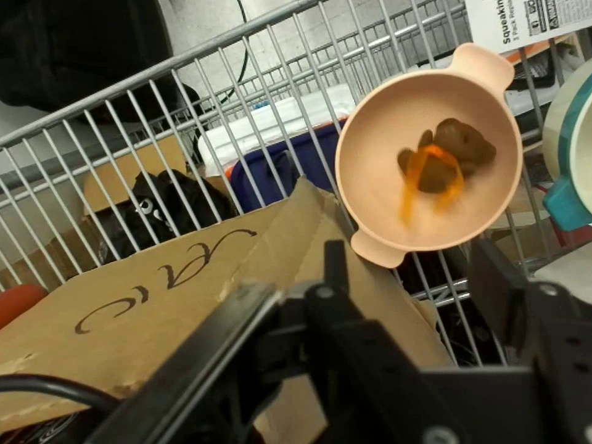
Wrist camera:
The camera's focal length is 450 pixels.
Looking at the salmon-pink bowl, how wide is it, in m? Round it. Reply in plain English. About 0.12 metres.
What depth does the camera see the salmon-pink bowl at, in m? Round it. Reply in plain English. Estimated at 0.31 metres.
